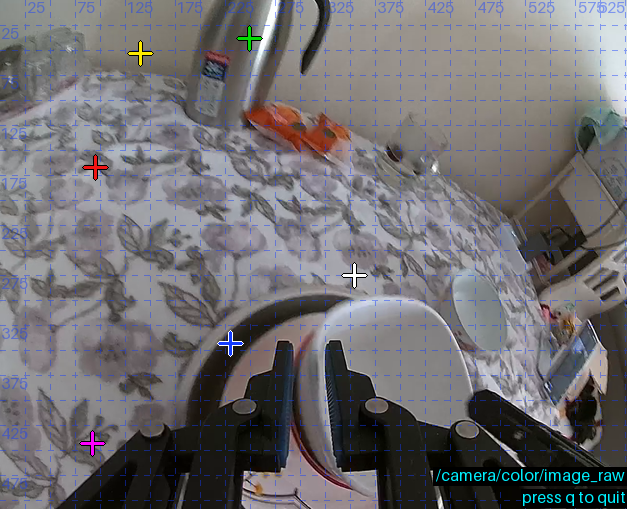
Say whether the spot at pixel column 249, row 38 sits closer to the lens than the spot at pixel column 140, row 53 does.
Yes.
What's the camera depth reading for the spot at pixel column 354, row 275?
Approximately 0.341 m.
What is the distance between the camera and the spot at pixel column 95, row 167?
Approximately 0.279 m.
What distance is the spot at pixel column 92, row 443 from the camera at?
Approximately 0.146 m.
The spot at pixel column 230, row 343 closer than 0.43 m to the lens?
Yes.
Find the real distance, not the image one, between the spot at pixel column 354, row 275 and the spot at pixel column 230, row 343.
Approximately 0.191 m.
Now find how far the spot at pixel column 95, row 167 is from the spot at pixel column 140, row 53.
Approximately 0.326 m.
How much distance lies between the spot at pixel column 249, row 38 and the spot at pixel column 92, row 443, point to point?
Approximately 0.462 m.
